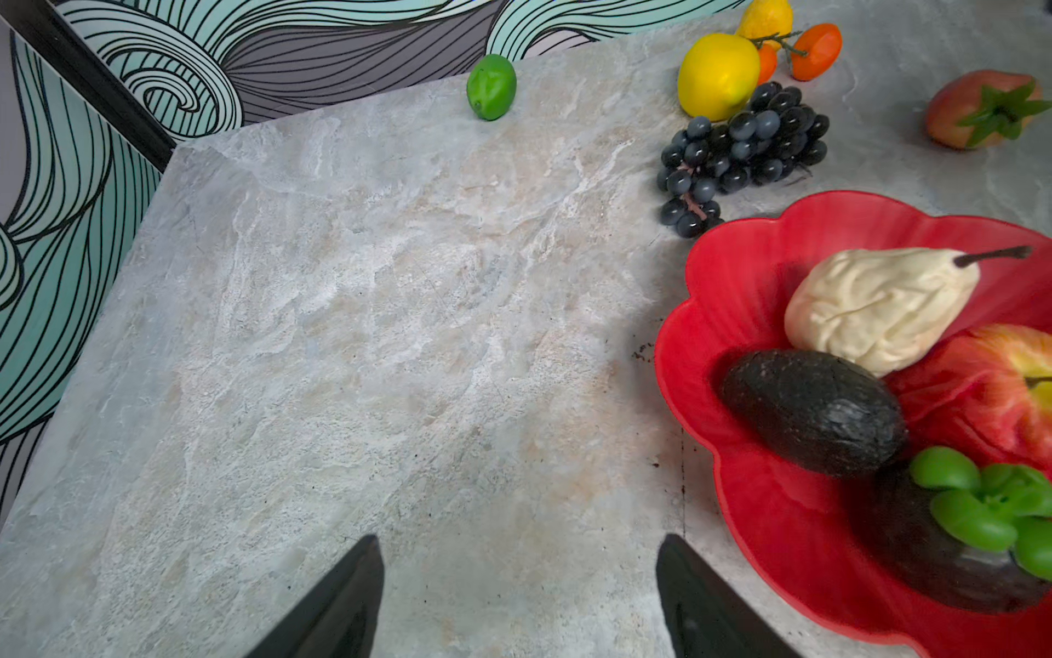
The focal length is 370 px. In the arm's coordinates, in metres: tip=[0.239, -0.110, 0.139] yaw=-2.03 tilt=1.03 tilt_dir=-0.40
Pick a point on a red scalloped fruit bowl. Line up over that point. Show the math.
Red scalloped fruit bowl: at (750, 261)
Spot straight below the gripper: (544, 563)
Offset right in the image ≈ 0.150 m
Offset up in the image ≈ 0.163 m
Image right, in the arm's axes = (cos(yaw), sin(yaw)) = (cos(-2.03), sin(-2.03)) = (-0.443, -0.896)
Image up, in the arm's axes = (-sin(yaw), cos(yaw)) = (0.896, -0.443)
Move = offset right × image right + offset up × image up = 0.150 × (-0.443, -0.896) + 0.163 × (0.896, -0.443) = (0.080, -0.207) m
Target = tip + move = (0.239, -0.110) + (0.080, -0.207) = (0.319, -0.317) m
Distance to move = √(0.080² + (-0.207)²) = 0.222 m
Lined up already (within 0.02 m)? 0.222 ≥ 0.02, so no
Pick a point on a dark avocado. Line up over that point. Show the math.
Dark avocado: at (819, 409)
Spot straight below the gripper: (544, 563)
Offset right in the image ≈ 0.143 m
Offset up in the image ≈ 0.058 m
Image right, in the arm's axes = (cos(yaw), sin(yaw)) = (cos(-2.03), sin(-2.03)) = (-0.443, -0.896)
Image up, in the arm's axes = (-sin(yaw), cos(yaw)) = (0.896, -0.443)
Move = offset right × image right + offset up × image up = 0.143 × (-0.443, -0.896) + 0.058 × (0.896, -0.443) = (-0.011, -0.154) m
Target = tip + move = (0.239, -0.110) + (-0.011, -0.154) = (0.228, -0.264) m
Distance to move = √((-0.011)² + (-0.154)²) = 0.154 m
Lined up already (within 0.02 m)? 0.154 ≥ 0.02, so no
